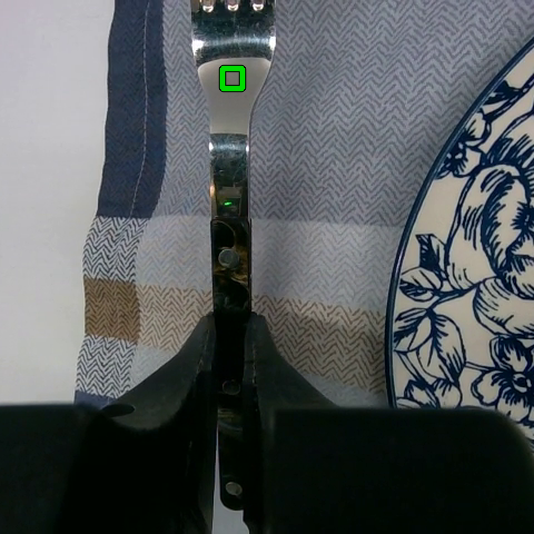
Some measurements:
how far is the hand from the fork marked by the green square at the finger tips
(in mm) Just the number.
77
